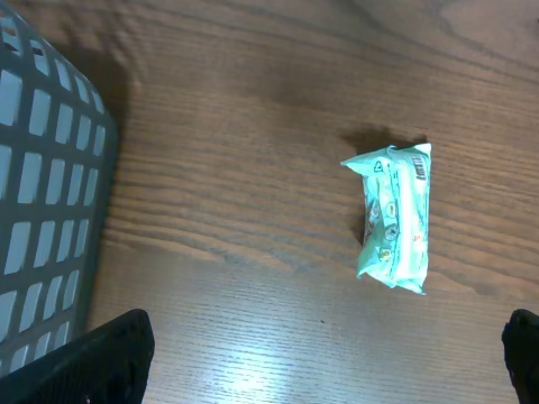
[request] how far in front of the tool tip is the pale teal foil packet at pixel column 393, row 168, along the approach
(in cm)
[reply] 19.5 centimeters in the pointing direction.
[request] What's the image-vertical offset of the grey lattice basket at pixel column 38, row 128 from the gripper's line in the wrist camera? (in cm)
[reply] I'd say 2.4 centimeters up.
[request] Would the hand remain short of the grey lattice basket at pixel column 38, row 128 following a 5 centimeters forward move along its axis? Write 1 for yes and 0 for no.
[reply] 1
[request] How far is the grey lattice basket at pixel column 38, row 128 displaced sideways from the gripper fingers? (in cm)
[reply] 14.9 centimeters to the left, roughly.
[request] Side of the pale teal foil packet at pixel column 393, row 168 with respect to the end effector: left or right?
[reply] For the pale teal foil packet at pixel column 393, row 168, it's right.
